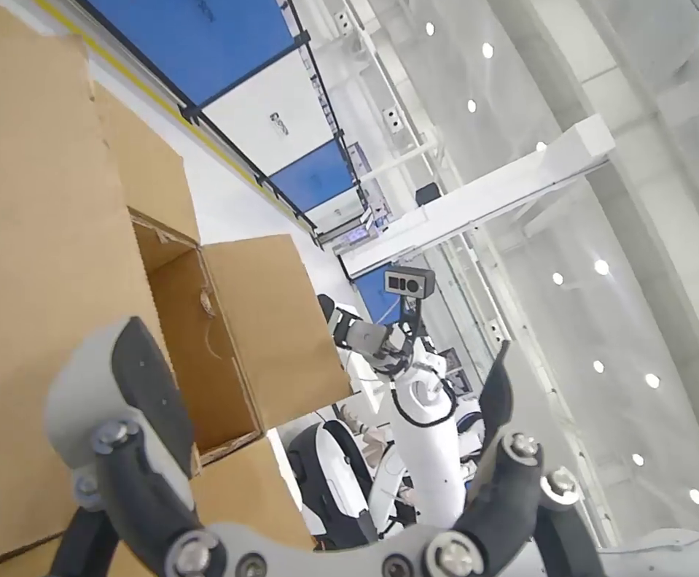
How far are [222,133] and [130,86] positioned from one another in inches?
45.14

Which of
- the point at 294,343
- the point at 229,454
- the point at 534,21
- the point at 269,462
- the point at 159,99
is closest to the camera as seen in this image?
the point at 229,454

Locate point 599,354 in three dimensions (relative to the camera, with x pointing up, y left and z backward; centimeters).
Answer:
(-106.6, -406.2, -571.7)

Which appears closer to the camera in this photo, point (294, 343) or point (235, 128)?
point (294, 343)

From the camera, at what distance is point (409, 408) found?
51.1 cm

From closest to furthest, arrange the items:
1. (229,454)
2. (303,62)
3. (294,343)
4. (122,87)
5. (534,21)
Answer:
(229,454), (294,343), (122,87), (303,62), (534,21)

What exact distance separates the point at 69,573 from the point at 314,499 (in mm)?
1969

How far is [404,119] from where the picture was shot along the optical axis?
6.23m

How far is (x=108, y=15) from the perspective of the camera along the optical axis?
2003mm

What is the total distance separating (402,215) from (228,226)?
422.6cm

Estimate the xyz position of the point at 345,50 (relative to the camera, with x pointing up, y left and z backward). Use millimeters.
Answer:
(3711, 70, -5721)

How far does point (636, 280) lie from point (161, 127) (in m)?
5.76

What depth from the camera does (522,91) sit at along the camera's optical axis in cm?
516.4

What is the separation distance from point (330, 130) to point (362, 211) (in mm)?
2498

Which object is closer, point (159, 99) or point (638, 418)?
point (159, 99)

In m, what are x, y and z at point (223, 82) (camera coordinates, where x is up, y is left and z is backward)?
(1.632, 1.001, -2.814)

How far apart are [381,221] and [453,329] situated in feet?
8.77

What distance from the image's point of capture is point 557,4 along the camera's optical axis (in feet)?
14.34

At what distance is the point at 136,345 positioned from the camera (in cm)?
9.3

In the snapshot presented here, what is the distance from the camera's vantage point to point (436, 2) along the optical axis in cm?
569.8

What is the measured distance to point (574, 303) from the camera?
5.96 m

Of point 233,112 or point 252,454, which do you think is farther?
point 233,112

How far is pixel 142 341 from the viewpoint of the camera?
97mm
